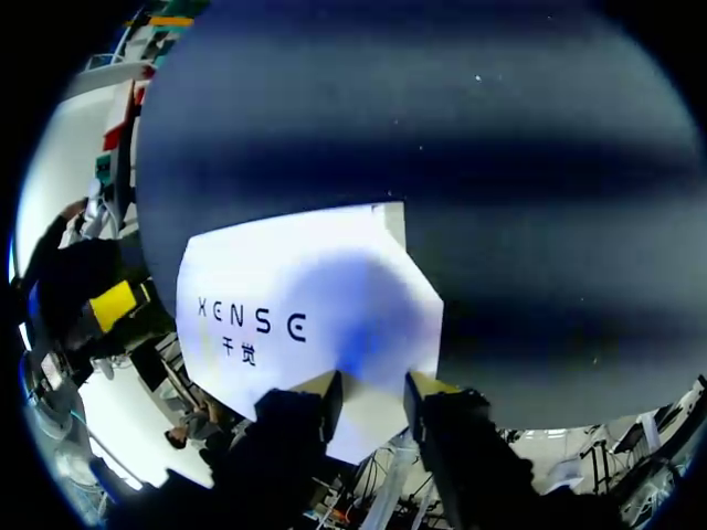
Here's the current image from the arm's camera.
Q1. How far off is the spot at pixel (445, 187) from whoever took this picture, in inches?
A1. 4.7

Q2. Estimate how far the spot at pixel (430, 173) lies from the spot at pixel (358, 172) in the physical scene. [inches]
A2. 1.8

Q3. Which would the camera see as farther away: the spot at pixel (458, 181) or the spot at pixel (217, 207)?
A3. spot at pixel (217, 207)

Q4. The spot at pixel (358, 172) vs the spot at pixel (179, 234): is the first one farther from the camera? (Y/N)
A4. N.

Q5. Next, the distance between the spot at pixel (179, 234) and the spot at pixel (458, 181). [inches]
A5. 14.8

Q6. How far into the scene is the spot at pixel (516, 133), counting from the camera, in inches?
A6. 3.5

Q7. The spot at pixel (516, 133) from the spot at pixel (217, 207), distance, in inches?
A7. 10.7

Q8. Depth of the spot at pixel (430, 173) from the viewer, in inches?
A8. 4.7

